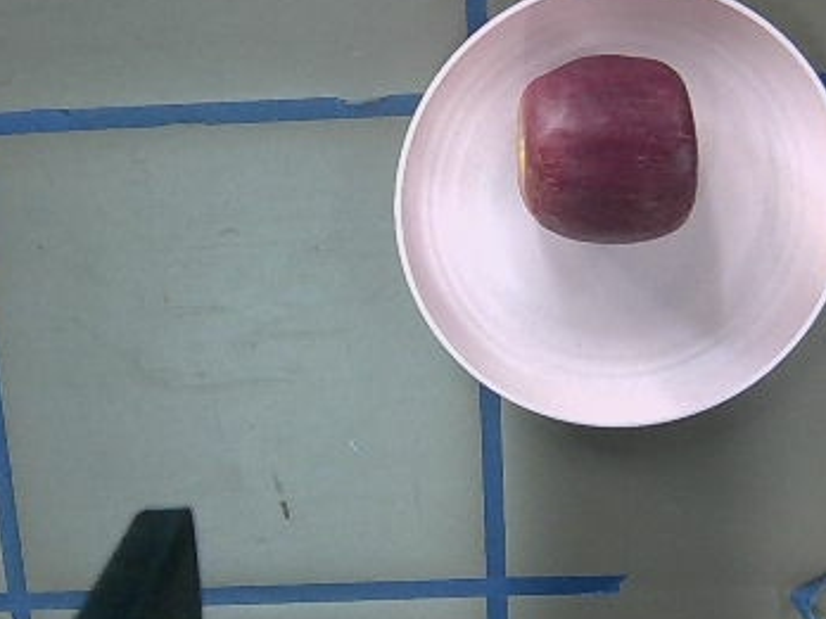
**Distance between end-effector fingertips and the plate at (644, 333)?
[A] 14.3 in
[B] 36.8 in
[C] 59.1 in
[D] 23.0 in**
[A] 14.3 in

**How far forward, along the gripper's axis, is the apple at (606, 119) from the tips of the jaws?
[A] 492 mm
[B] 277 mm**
[B] 277 mm

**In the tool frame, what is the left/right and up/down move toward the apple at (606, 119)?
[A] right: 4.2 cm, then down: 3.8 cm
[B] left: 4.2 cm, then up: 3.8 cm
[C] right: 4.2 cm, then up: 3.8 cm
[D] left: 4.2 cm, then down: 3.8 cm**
[C] right: 4.2 cm, then up: 3.8 cm

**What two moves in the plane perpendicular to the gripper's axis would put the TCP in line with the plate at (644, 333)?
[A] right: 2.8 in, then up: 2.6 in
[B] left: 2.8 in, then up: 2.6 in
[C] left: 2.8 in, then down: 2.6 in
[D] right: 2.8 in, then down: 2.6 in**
[D] right: 2.8 in, then down: 2.6 in

